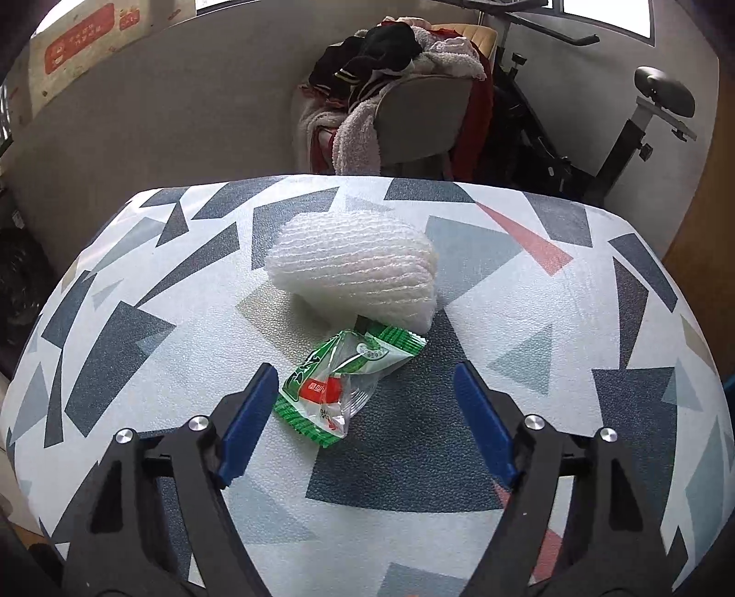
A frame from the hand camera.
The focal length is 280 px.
The range offset of point [573, 346] beyond point [223, 457] is 10.7 cm.
Out of point [476, 391] and point [332, 92], closest to the camera is point [476, 391].
Checking point [432, 504] against point [192, 159], the one with less depth is point [432, 504].
Point [146, 195] appears at a camera distance of 41.1 cm.
The 3D distance between point [146, 195] and point [332, 92] comes to 60.5 cm.
The actual distance between point [223, 457] and point [573, 346] is close to 22.2 cm.
